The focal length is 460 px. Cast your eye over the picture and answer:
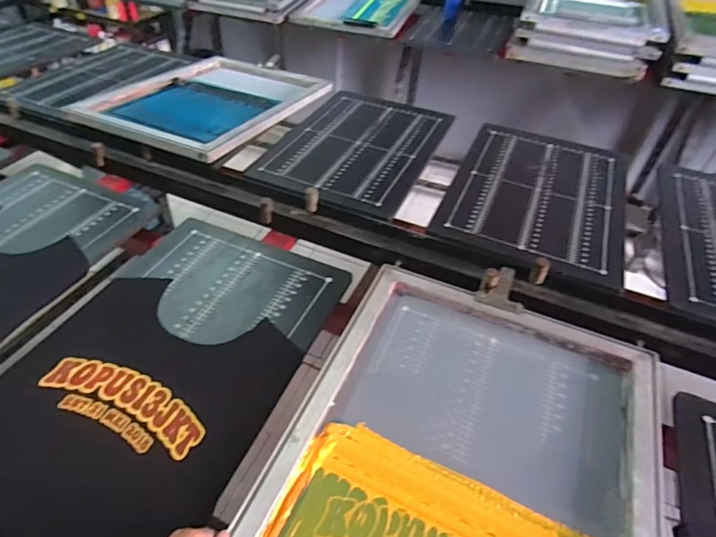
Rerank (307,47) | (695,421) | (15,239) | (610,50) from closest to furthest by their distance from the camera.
(695,421)
(15,239)
(610,50)
(307,47)

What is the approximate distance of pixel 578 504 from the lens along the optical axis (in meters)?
0.624

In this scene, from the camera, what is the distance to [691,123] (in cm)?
213.0

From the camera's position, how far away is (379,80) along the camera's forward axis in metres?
2.227

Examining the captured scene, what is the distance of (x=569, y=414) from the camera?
0.701 m

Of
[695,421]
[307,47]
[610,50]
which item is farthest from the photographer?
[307,47]

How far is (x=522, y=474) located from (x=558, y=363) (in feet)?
0.681

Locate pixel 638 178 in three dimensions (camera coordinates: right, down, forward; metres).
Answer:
(1.374, -0.446, 2.381)

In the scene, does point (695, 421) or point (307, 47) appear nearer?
point (695, 421)

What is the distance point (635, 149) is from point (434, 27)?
47.27 inches

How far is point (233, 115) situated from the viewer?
4.197 ft

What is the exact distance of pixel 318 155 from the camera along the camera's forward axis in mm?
1200

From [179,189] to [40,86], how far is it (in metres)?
0.670

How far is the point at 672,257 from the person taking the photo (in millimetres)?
1032

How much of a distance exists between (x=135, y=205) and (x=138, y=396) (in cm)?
48.7

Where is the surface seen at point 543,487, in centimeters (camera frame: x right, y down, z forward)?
(24.9, 29.6, 64.2)

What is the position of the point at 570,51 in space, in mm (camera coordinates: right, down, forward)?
(722, -741, 1632)

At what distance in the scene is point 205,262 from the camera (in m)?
0.885

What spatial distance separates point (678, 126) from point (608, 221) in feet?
4.900

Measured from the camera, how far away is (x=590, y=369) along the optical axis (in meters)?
0.774

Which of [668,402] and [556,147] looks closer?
[668,402]

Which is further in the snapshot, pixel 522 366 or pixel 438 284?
pixel 438 284
